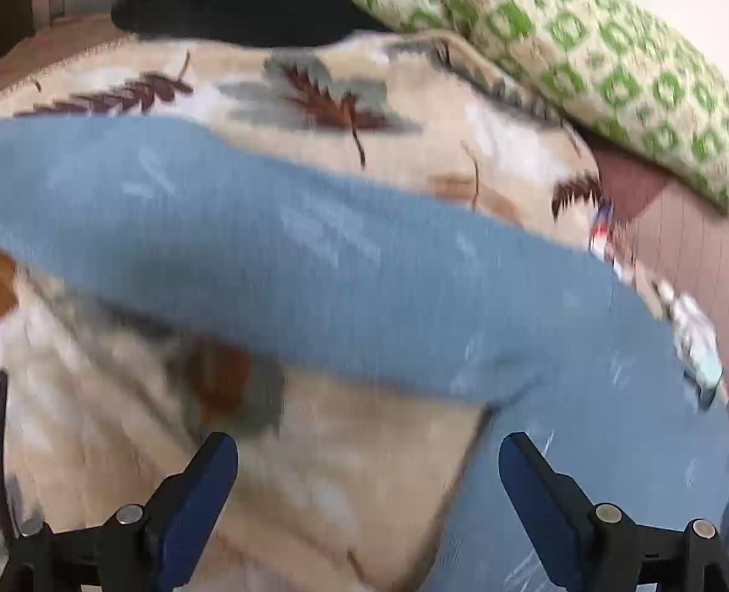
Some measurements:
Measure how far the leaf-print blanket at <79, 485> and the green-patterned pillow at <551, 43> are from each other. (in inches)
18.7 in
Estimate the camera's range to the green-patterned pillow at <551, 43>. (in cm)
27.3 cm
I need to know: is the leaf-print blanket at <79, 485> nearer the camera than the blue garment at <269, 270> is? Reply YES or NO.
YES
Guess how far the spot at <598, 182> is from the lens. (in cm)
38.6 cm
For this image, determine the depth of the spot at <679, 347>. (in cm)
35.2 cm
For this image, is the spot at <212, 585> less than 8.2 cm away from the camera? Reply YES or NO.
NO
